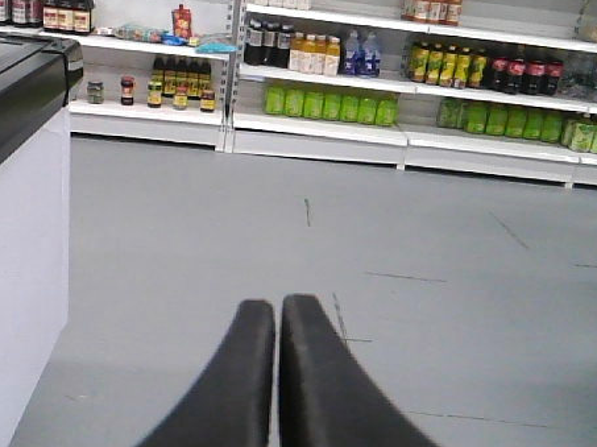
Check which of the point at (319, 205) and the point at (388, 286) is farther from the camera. the point at (319, 205)
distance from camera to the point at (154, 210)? 8.3 feet
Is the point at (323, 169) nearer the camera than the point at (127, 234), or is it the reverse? the point at (127, 234)
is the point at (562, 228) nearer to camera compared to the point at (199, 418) no
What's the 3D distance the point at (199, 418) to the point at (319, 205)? 8.9 feet
